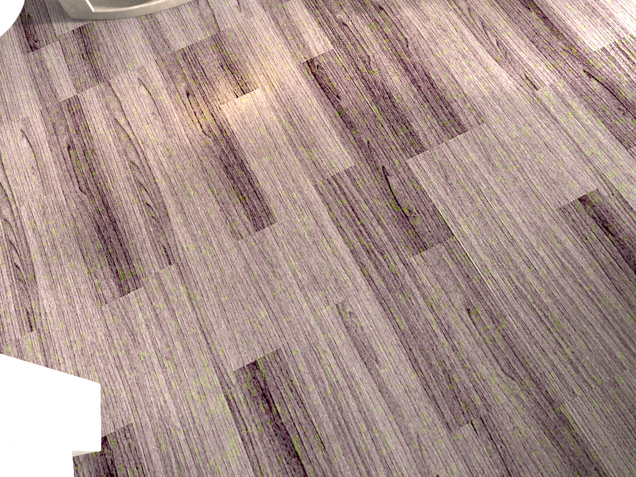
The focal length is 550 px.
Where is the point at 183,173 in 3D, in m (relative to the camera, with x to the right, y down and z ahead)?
(-0.36, -0.12, 1.47)

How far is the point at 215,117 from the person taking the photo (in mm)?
1534

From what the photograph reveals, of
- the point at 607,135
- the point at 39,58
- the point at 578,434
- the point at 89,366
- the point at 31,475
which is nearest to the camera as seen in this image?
the point at 31,475

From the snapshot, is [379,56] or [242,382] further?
[379,56]

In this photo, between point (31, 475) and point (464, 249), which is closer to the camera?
point (31, 475)

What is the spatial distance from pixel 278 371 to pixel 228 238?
0.35 m

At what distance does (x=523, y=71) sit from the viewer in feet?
4.88

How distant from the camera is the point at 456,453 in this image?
1.12 metres

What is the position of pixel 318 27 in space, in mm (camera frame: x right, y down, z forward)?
(1, -561, 1629)

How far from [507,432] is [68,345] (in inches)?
39.6

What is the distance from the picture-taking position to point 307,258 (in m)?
1.33

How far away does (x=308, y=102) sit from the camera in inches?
59.9

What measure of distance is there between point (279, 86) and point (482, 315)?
2.71ft

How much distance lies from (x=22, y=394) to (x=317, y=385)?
22.6 inches

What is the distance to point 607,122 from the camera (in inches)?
55.0

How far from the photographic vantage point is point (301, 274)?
1.32 metres

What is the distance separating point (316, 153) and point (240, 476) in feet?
2.58

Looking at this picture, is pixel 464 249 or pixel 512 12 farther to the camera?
pixel 512 12

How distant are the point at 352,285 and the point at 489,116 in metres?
0.58

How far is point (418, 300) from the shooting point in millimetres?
1260

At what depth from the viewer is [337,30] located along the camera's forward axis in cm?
162

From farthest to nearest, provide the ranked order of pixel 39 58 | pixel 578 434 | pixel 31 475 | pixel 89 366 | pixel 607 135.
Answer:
pixel 39 58 > pixel 607 135 > pixel 89 366 > pixel 578 434 > pixel 31 475

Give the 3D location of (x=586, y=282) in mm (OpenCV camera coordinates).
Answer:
(604, 148, 1237)
